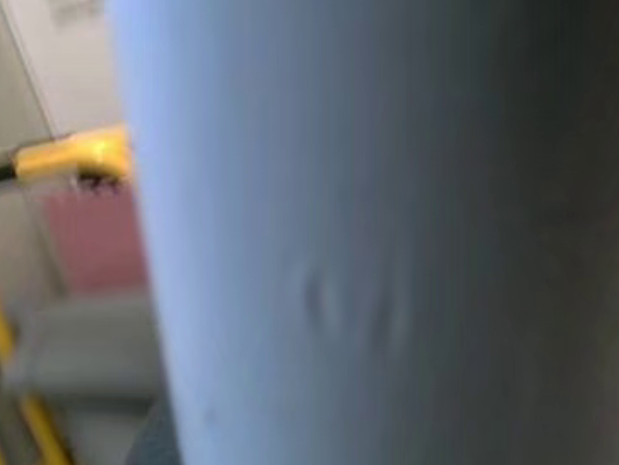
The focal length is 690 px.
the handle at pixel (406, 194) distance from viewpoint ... 6 cm
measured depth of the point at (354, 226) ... 6 cm
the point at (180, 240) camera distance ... 8 cm
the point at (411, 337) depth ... 7 cm
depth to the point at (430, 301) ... 7 cm
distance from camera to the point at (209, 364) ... 8 cm
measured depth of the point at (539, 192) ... 6 cm
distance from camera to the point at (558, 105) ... 6 cm
